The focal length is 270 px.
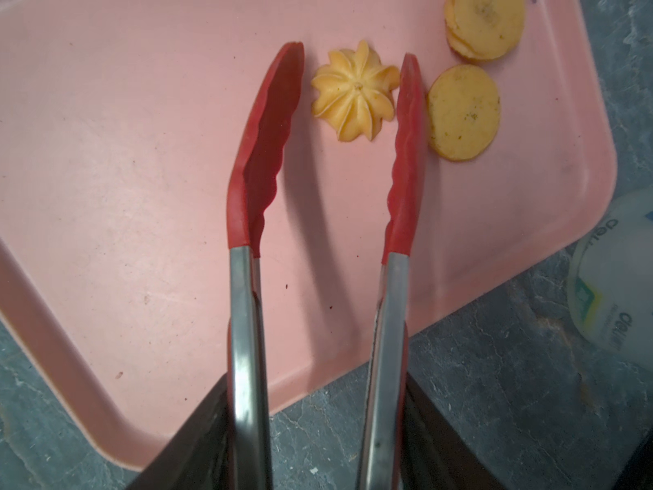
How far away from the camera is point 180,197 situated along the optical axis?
13.2 cm

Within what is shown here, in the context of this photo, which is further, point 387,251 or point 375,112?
point 375,112

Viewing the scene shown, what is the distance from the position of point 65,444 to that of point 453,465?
7.63 inches

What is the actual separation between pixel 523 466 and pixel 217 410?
22.6cm

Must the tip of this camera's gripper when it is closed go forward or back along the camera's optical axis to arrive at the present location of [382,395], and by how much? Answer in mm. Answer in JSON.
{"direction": "back", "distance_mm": 20}

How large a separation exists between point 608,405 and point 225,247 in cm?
27.5

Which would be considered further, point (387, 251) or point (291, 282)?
point (291, 282)

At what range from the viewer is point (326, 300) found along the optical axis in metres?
0.15

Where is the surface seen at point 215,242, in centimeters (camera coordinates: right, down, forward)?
(-5.6, -0.2, 13.7)

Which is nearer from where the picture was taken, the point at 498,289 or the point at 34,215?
the point at 34,215

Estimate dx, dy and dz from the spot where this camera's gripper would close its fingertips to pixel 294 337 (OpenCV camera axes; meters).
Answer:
(-0.015, -0.001, 0.055)

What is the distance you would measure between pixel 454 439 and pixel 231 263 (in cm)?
7.4

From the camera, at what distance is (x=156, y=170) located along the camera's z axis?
0.13 meters

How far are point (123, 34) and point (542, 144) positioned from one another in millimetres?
219

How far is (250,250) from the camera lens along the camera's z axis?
0.278 feet

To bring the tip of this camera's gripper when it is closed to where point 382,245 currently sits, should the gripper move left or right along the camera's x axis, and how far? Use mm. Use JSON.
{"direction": "right", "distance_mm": 33}

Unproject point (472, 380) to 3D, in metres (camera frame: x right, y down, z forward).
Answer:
(0.092, 0.080, 0.180)

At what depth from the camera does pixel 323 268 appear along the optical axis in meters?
0.15

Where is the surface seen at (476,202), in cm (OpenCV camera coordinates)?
(8.4, -2.2, 15.6)

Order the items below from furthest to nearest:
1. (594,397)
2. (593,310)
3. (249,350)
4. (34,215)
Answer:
(594,397), (593,310), (34,215), (249,350)

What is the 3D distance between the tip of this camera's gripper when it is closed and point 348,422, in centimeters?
9.2

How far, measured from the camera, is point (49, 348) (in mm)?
128

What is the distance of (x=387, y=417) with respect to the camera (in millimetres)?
75

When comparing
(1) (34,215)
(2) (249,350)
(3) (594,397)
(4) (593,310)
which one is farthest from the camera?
(3) (594,397)

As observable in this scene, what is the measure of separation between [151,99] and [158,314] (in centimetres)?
9.7

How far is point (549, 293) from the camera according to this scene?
7.01 inches

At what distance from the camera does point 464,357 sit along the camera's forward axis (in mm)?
176
